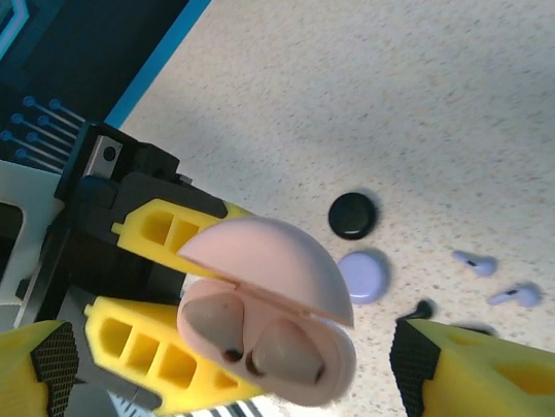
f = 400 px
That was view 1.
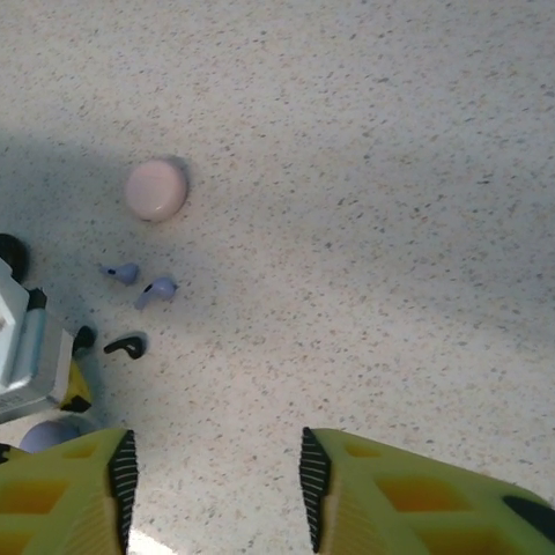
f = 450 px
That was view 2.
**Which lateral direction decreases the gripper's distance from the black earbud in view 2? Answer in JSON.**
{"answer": "left"}

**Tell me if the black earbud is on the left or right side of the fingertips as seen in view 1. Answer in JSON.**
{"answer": "right"}

